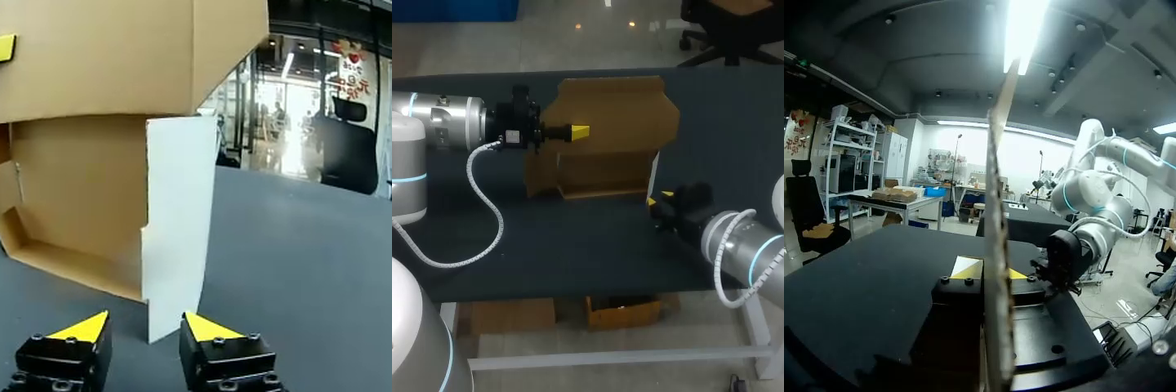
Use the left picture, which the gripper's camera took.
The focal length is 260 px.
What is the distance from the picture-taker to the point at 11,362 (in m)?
0.105

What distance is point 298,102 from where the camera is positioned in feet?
13.679

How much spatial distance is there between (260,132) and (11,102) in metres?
4.664

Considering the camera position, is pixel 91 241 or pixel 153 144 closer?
pixel 153 144

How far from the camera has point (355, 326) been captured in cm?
16.0

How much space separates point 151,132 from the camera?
0.330ft

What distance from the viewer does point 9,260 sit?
0.677 feet

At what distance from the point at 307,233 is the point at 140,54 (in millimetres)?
278

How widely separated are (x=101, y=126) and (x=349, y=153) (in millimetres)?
1770

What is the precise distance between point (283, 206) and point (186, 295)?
278 millimetres

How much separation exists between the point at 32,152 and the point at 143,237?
0.171m

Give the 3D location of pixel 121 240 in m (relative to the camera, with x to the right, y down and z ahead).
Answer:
(-0.061, 0.037, 0.208)

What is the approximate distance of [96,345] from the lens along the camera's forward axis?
0.243 ft

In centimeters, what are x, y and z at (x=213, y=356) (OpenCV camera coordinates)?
(0.8, 5.1, 7.4)

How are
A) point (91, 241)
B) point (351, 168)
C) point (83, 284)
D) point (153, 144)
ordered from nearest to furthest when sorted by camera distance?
point (153, 144) < point (83, 284) < point (91, 241) < point (351, 168)

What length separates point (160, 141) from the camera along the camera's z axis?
0.346 feet

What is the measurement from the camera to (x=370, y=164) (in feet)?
5.028

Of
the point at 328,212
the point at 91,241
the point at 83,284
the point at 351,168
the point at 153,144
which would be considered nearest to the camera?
the point at 153,144

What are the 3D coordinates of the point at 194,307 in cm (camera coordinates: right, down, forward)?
(0.1, 7.4, 16.7)

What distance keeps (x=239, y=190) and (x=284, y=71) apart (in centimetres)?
454.2

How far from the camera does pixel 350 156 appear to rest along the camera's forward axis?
1.537 metres

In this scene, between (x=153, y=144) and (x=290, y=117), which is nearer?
(x=153, y=144)
